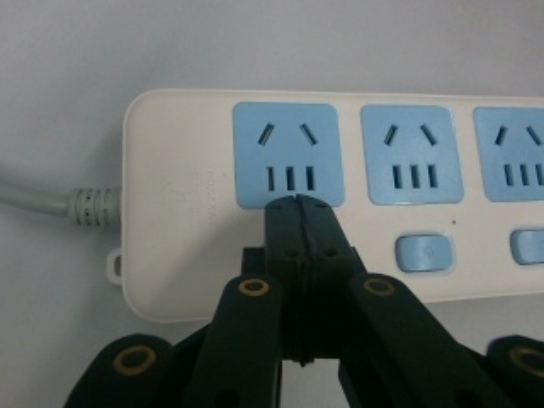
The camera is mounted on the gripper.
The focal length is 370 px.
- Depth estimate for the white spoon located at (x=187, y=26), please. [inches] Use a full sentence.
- There isn't a white spoon in this view.
- Find a white power strip. Give the pixel, then the depth in inches.
- (x=174, y=211), 4.3 inches
